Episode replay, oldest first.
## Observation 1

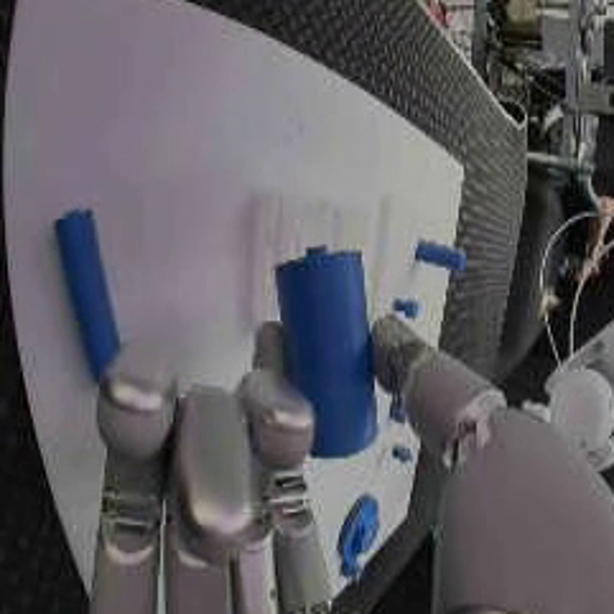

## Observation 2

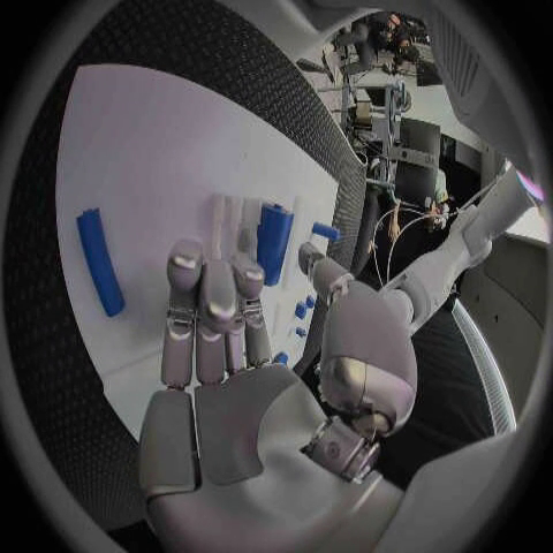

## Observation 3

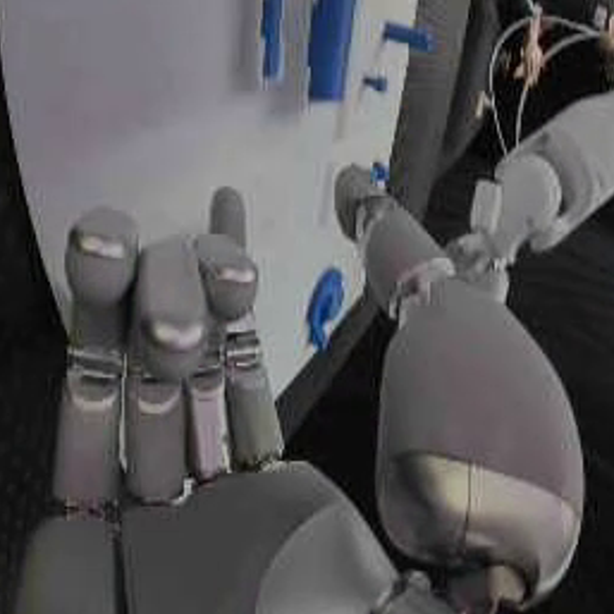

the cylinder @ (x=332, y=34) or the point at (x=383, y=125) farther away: the point at (x=383, y=125)
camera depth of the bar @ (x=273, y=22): 5.3 inches
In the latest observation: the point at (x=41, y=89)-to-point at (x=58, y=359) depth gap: 1.8 inches
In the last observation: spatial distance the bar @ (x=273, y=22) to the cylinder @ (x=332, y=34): 1.5 inches
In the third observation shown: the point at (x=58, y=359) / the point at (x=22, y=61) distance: 4.1 inches
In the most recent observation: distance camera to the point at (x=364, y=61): 9.4 inches
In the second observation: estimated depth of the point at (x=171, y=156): 3.1 inches
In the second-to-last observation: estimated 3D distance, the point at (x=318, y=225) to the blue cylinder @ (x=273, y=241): 4.8 inches
